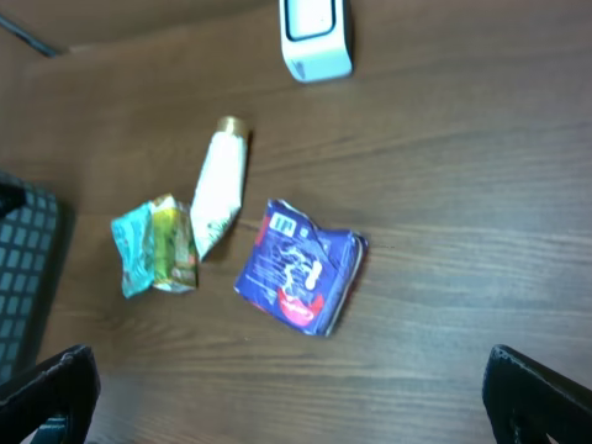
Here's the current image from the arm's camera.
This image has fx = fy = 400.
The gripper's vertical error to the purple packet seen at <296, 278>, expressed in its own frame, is 17 cm down.
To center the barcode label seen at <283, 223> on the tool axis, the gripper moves 1 cm left and 13 cm down.
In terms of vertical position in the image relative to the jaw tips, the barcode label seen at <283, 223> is further up.
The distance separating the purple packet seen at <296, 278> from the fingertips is 35 cm.
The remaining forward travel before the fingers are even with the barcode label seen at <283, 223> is 36 cm.
